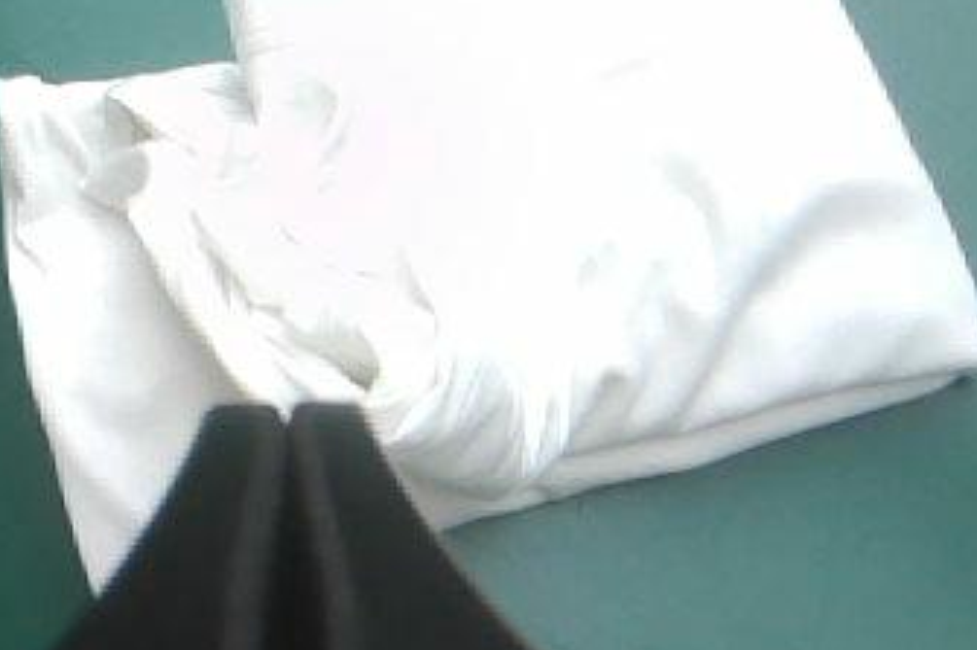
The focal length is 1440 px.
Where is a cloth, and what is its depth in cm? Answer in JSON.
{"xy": [549, 185], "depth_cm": 43.8}
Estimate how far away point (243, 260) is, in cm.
42.0
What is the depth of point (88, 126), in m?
0.430
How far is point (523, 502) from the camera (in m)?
0.405
